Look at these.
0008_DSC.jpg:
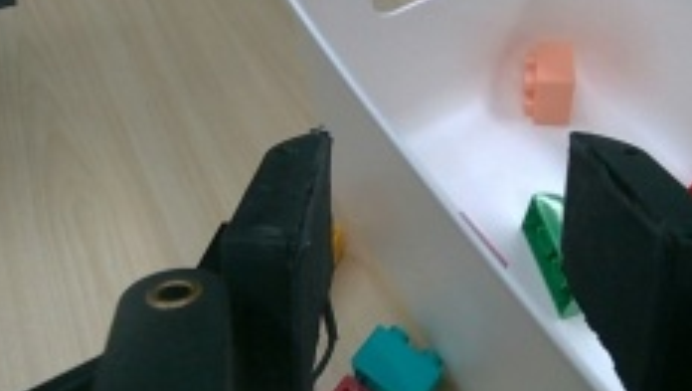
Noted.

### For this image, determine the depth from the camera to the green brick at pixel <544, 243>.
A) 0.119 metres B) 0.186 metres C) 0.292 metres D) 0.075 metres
C

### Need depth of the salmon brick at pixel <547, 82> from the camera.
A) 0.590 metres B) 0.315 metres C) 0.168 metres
B

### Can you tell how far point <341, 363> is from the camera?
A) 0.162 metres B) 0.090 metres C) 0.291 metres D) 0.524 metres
C

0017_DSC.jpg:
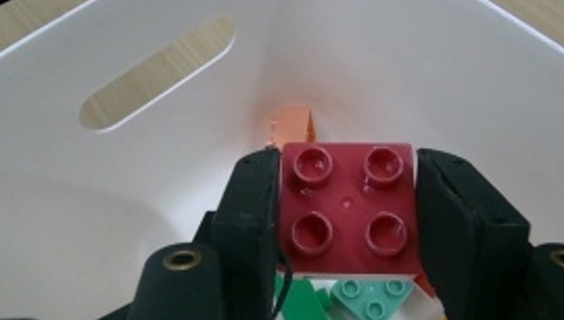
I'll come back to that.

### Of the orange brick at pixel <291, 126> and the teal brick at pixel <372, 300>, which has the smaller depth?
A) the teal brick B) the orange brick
A

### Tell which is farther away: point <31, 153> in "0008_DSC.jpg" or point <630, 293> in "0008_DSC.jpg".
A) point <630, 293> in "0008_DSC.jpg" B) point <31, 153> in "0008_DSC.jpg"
B

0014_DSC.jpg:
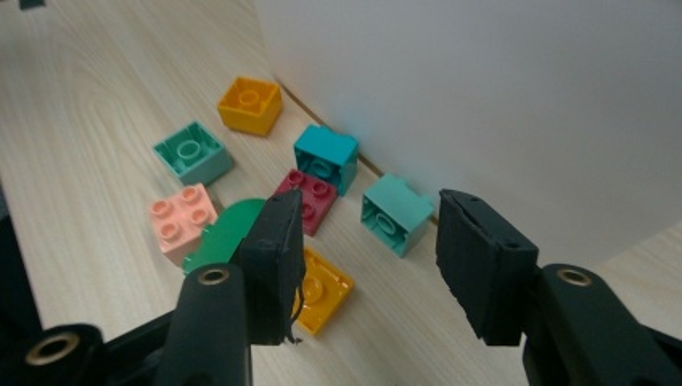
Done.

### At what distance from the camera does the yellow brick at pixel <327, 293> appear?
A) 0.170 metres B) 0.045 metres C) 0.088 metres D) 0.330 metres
A

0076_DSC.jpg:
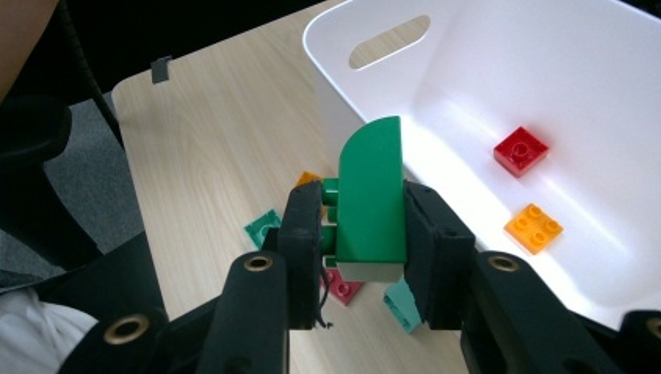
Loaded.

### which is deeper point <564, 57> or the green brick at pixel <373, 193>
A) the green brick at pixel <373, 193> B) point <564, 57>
B

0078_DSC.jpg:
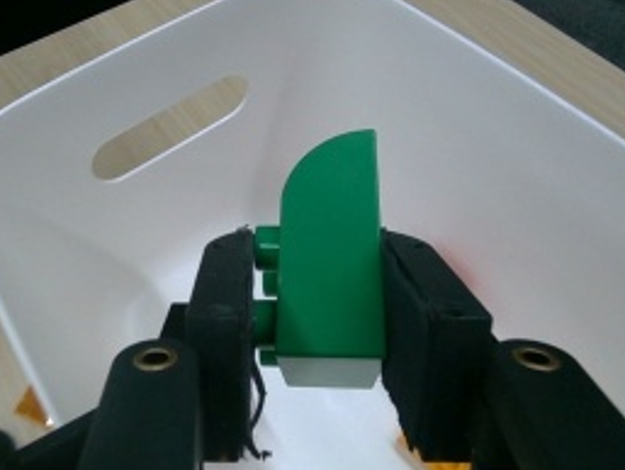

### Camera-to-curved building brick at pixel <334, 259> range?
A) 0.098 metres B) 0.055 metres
A

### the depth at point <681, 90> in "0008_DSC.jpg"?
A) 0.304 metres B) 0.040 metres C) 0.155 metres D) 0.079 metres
A

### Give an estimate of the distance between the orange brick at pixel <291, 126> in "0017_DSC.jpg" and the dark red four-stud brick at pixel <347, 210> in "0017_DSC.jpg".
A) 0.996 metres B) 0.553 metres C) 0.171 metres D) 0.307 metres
C

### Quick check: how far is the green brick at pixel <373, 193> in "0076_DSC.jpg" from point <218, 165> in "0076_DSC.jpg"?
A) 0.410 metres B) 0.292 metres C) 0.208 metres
B

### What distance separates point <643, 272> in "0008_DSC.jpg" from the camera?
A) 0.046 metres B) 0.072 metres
B

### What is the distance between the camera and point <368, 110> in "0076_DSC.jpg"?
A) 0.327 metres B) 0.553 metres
A

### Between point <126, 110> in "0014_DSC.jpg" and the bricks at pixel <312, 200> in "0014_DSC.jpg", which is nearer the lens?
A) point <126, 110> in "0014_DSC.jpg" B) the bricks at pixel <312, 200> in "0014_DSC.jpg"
B

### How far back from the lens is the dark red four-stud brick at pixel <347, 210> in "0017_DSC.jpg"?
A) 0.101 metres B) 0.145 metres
A

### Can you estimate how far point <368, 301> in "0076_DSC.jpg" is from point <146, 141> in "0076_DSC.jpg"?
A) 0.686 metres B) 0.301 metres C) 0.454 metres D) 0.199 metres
B

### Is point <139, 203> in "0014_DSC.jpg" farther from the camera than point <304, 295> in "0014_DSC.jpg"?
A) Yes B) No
A

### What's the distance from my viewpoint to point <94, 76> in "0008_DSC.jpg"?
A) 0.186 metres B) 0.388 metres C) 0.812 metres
B

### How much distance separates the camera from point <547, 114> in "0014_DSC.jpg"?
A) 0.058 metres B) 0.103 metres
B

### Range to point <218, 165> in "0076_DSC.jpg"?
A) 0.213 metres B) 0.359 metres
B

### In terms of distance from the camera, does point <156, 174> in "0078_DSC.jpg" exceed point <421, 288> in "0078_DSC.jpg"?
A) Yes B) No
A

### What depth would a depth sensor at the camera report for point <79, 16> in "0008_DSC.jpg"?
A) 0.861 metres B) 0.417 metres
B

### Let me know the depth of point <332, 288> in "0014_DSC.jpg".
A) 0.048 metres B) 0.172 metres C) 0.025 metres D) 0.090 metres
B

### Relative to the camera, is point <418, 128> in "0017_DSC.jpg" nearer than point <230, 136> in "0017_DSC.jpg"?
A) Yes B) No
A

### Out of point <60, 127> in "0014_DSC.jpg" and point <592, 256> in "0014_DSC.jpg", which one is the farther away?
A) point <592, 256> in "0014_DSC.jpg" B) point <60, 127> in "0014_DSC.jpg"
B

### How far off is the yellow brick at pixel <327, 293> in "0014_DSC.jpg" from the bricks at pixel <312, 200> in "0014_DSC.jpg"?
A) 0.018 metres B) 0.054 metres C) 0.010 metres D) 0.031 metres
B

